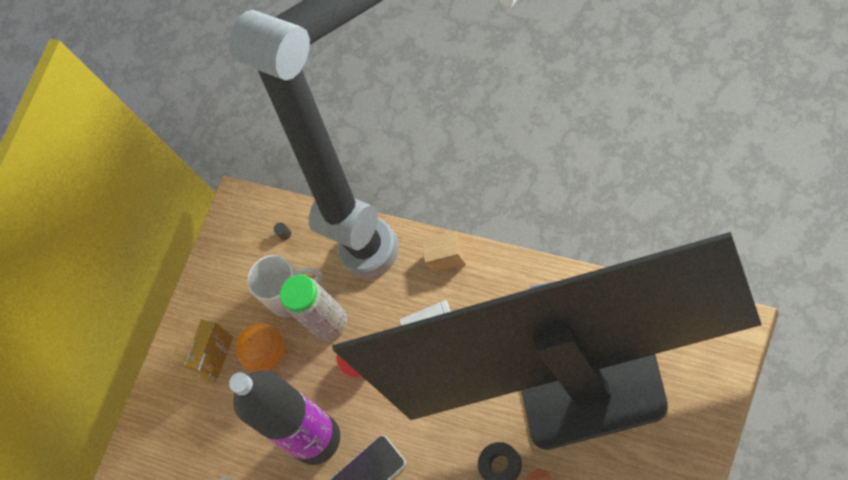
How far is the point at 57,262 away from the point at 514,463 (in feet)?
2.726

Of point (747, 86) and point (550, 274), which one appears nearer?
point (550, 274)

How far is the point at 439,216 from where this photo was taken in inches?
134.74

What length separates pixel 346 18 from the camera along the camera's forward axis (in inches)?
87.37

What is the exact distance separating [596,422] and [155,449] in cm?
76.4

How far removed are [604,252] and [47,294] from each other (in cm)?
122.7

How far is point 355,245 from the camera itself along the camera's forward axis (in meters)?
2.506

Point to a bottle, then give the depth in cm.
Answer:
[285, 416], 234.0 cm

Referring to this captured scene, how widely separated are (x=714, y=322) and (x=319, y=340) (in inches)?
27.40

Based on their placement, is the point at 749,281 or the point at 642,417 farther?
the point at 749,281

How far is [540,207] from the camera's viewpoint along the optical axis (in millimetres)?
3355

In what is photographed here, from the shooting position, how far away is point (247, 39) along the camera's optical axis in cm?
214.9

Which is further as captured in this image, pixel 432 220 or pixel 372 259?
pixel 432 220

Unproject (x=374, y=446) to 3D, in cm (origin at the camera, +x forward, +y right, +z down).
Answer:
(249.9, -8.0, 33.4)

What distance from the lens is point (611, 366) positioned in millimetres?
2427

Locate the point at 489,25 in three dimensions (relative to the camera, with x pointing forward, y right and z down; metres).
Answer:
(3.576, 0.151, -0.496)

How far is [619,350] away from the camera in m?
2.307

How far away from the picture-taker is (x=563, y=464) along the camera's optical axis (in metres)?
2.400
